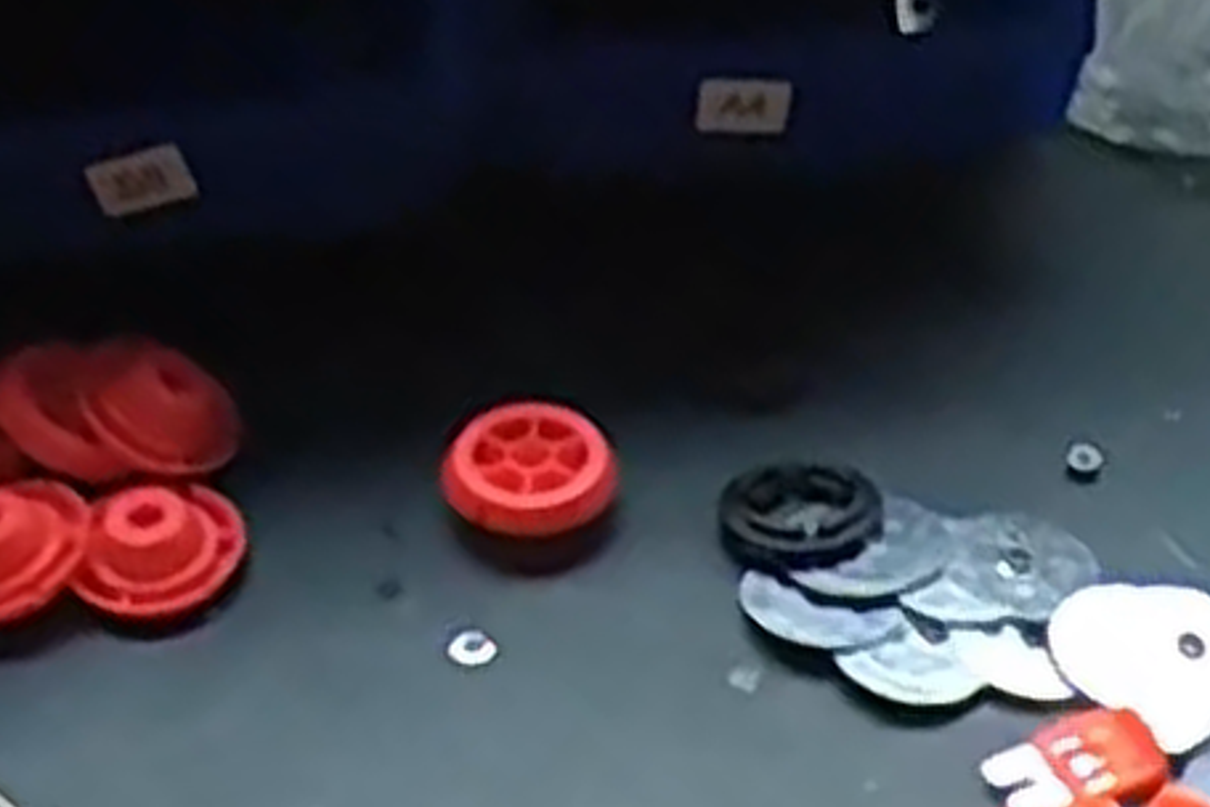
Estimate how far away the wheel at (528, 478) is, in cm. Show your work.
Edge pixels: (439, 470), (619, 470)
True size: about 5.3 cm
Size in pixels = 619 - 439 = 180 px
Focal length: about 2000 px
Distance from the camera = focal length * true size / size in pixels = 2000 * 5.3 / 180 = 58.9 cm
